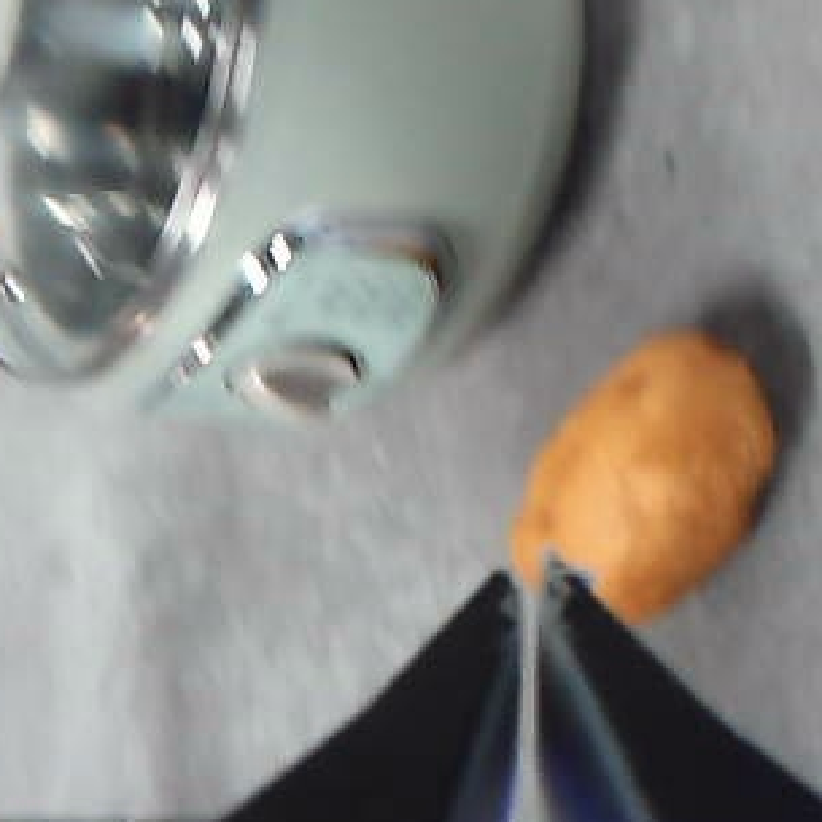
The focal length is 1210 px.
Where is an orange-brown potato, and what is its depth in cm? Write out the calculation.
Position in the image: (645, 481)
Endpoints: (557, 433), (752, 512)
Size in the image = √((752 − 557)² + (512 − 433)²) = 210 px
Physical size ≈ 6.0 cm
Depth = focal length × physical size ÷ size in the image = 1210 × 6.0 ÷ 210 = 34.6 cm
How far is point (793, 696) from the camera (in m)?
0.35
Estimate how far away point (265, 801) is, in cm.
8.2
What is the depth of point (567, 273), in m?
0.42
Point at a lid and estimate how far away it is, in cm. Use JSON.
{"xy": [12, 30], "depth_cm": 35.7}
